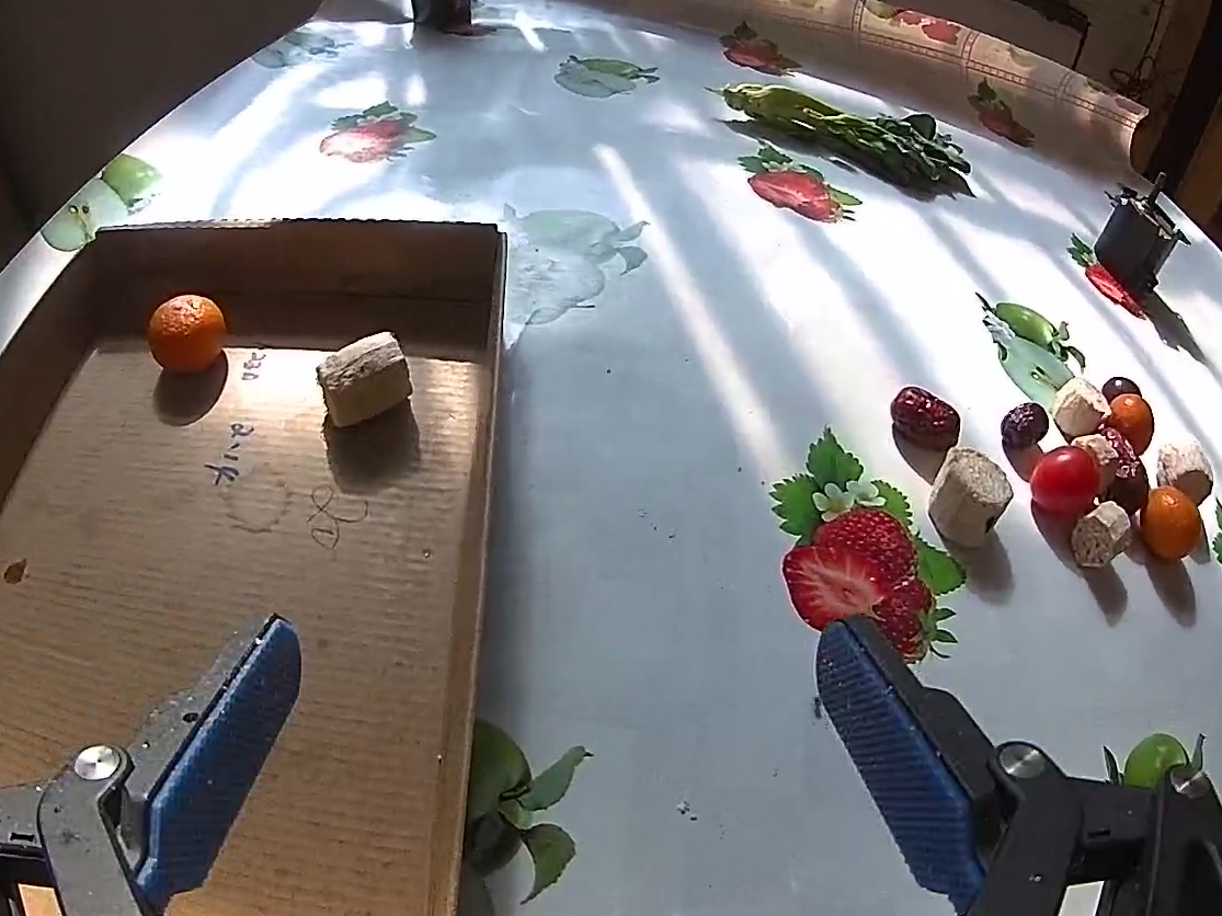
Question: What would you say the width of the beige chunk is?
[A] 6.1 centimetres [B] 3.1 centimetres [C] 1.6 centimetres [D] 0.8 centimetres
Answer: B

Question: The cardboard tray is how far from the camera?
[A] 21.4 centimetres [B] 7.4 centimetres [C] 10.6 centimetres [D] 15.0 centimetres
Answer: A

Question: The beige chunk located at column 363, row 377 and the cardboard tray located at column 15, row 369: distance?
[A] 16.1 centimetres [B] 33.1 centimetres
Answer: A

